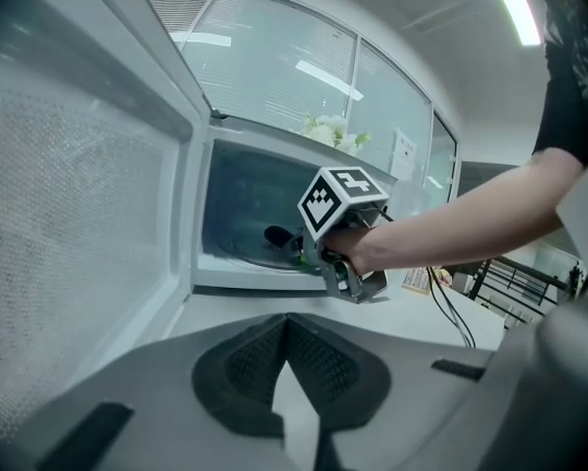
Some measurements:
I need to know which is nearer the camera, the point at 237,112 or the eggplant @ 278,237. eggplant @ 278,237
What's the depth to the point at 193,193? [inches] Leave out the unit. 6.5
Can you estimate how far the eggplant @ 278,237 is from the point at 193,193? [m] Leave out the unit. 0.224
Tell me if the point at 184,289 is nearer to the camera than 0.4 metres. Yes.
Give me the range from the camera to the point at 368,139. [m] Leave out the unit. 0.309
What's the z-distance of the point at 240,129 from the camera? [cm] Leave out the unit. 18.0
